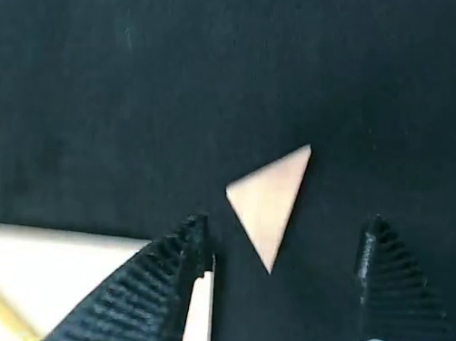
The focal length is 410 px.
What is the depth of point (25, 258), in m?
0.178
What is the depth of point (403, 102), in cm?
14.9
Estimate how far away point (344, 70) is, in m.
0.149
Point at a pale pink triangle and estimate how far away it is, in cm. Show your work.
Position in the image: (268, 200)
Edge pixels: (226, 188), (291, 210)
Apparent span = √((291 - 226)² + (210 - 188)²) = 69 px
True span ≈ 2.7 cm
Distance = focal length · true span / apparent span = 410 · 2.7 / 69 = 16.0 cm
